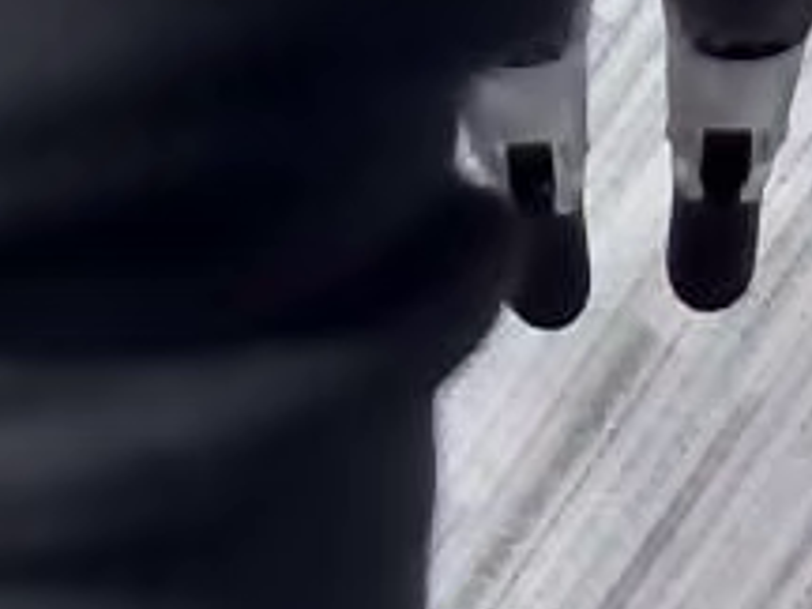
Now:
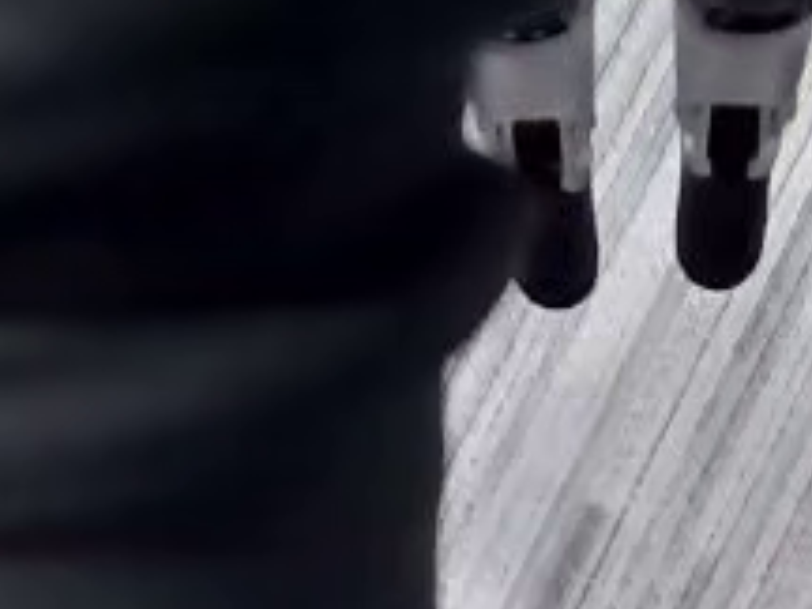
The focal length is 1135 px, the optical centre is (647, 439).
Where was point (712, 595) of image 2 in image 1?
[750, 430]
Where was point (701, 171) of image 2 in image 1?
on the gripper
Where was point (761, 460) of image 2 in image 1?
out of view
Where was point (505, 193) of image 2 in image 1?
on the gripper
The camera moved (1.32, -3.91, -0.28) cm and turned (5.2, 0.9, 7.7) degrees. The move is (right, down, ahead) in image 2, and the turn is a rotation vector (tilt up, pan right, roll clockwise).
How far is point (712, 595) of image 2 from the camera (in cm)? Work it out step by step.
Match in image 1: (750, 430)
Lens distortion: small
Without the rotation = (750, 430) rotated by (-5.2, -0.9, -7.7) degrees = (737, 520)
Shift in y = 520 − 595 = -75 px
Pixels from centre = 520 − 439 = 81 px
Depth = (focal length × move down − pixels from centre × move ahead) / shift = (1135 × (-3.91) − 81 × (-0.28)) / (-75) = (-4437.85 − (-22.68)) / (-75) = -4415.17 / (-75) = 58.9 cm
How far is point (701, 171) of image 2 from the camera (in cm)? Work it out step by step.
Match in image 1: it moves with the camera, so can't triangulate
Depth ≈ 16.4 cm
